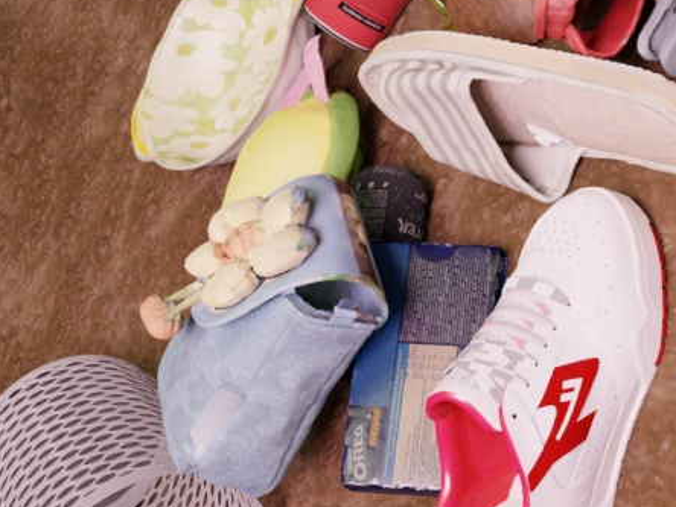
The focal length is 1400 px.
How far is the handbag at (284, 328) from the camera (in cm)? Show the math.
Edges: (356, 204), (180, 471)
Real size ≈ 18.9 cm
Apparent size = √((356 - 180)² + (471 - 204)²) = 320 px
Distance from the camera = focal length · real size / apparent size = 1400 · 18.9 / 320 = 82.7 cm
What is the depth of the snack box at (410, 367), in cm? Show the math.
Edges: (442, 243), (400, 492)
Real size ≈ 15.1 cm
Apparent size = √((442 - 400)² + (492 - 243)²) = 253 px
Distance from the camera = focal length · real size / apparent size = 1400 · 15.1 / 253 = 83.6 cm
